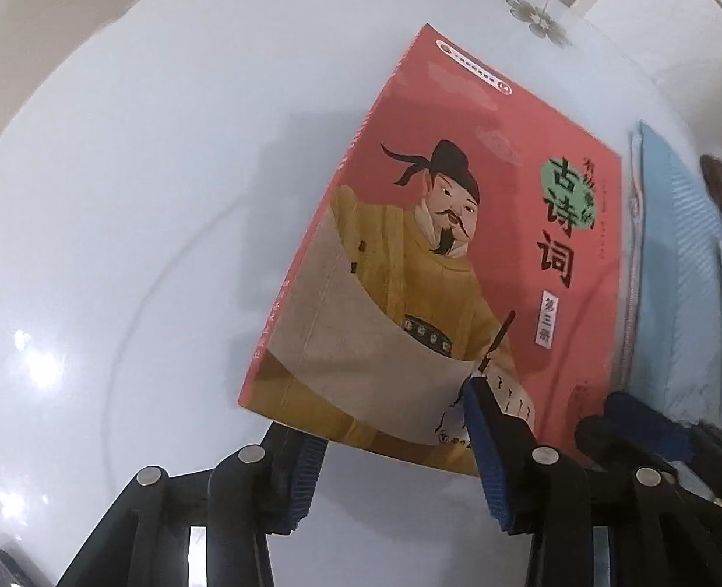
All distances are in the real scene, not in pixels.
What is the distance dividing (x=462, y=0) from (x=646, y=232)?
9.26 inches

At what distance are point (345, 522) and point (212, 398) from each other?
0.224 feet

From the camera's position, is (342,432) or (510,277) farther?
(510,277)

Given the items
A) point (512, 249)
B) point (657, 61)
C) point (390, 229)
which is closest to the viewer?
point (390, 229)

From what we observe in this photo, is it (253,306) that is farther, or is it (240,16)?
(240,16)

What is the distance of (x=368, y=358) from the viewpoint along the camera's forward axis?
105 millimetres

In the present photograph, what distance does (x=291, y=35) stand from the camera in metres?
0.17

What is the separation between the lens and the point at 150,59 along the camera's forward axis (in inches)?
5.66

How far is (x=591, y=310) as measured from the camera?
0.15 m

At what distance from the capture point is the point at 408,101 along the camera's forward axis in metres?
0.14

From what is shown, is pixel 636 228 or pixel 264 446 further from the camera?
pixel 636 228

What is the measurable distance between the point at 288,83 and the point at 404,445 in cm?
16.9

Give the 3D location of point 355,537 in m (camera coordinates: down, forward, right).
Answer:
(0.095, 0.117, -0.005)

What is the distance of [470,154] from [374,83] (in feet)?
0.23

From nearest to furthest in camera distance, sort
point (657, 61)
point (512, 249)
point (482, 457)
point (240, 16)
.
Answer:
point (482, 457), point (512, 249), point (240, 16), point (657, 61)

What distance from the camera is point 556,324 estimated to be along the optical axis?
141mm

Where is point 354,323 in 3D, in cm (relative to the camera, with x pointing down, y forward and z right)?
(0.9, 10.4, -0.2)

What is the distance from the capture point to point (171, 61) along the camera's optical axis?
5.75 inches

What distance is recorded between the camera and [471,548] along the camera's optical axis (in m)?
0.12

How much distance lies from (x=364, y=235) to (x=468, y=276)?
0.04 m

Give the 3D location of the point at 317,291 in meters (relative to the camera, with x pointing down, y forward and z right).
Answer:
(0.000, 0.100, -0.012)

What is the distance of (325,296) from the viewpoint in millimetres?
101

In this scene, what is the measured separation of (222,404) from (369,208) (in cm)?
8.7
